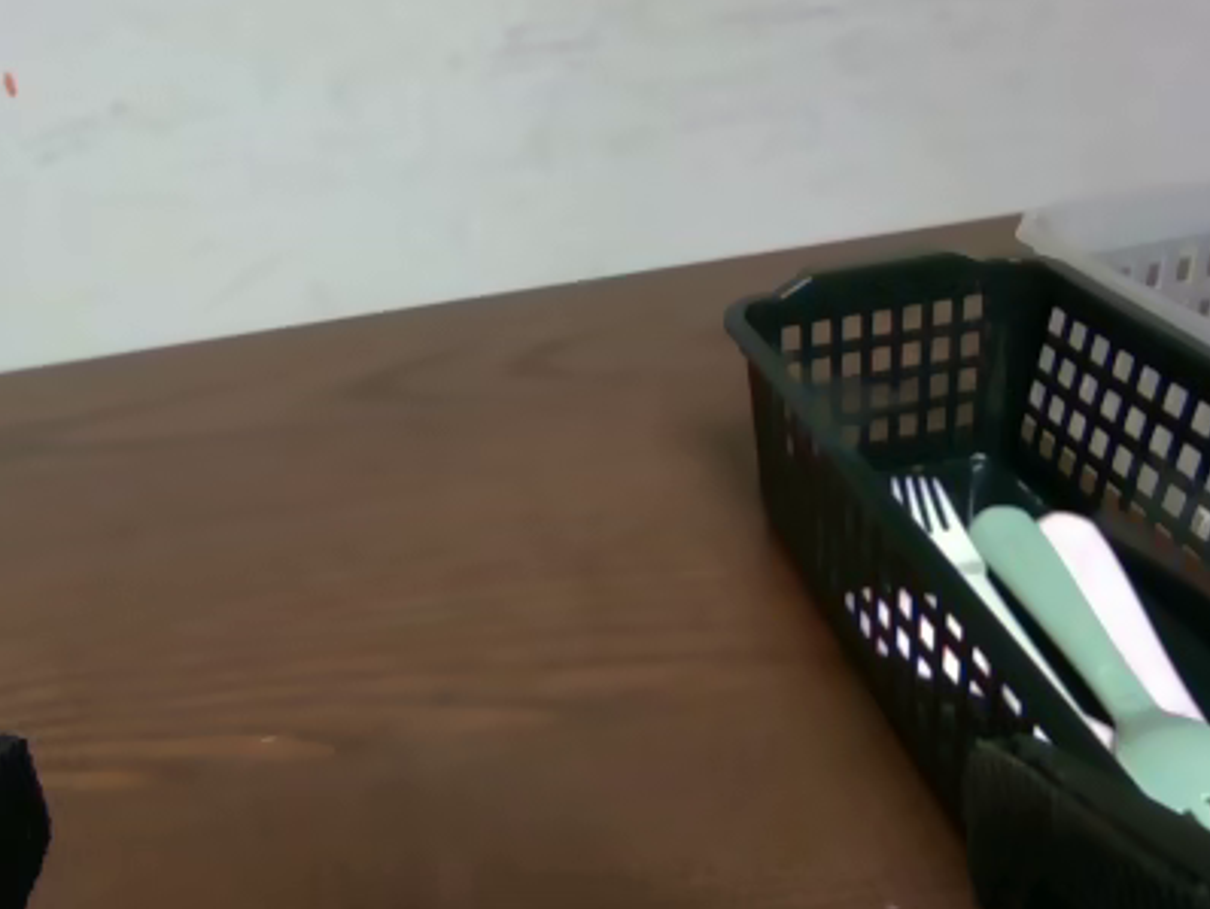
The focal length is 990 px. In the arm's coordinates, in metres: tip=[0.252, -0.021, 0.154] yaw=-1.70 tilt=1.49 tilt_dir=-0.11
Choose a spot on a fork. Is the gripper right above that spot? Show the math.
Fork: at (1181, 755)
Spot straight below the gripper: below the picture
Error right in the picture ≈ 0.167 m
Error up in the picture ≈ 0.115 m
Picture right, in the arm's axes = (cos(yaw), sin(yaw)) = (cos(-1.70), sin(-1.70)) = (-0.129, -0.992)
Picture up, in the arm's axes = (-sin(yaw), cos(yaw)) = (0.992, -0.129)
Move = error right × picture right + error up × picture up = 0.167 × (-0.129, -0.992) + 0.115 × (0.992, -0.129) = (0.093, -0.180) m
Target = tip + move = (0.252, -0.021) + (0.093, -0.180) = (0.345, -0.201) m
Length of the move = √(0.093² + (-0.180)²) = 0.203 m
Lined up (within 0.02 m)? 0.203 ≥ 0.02, so no
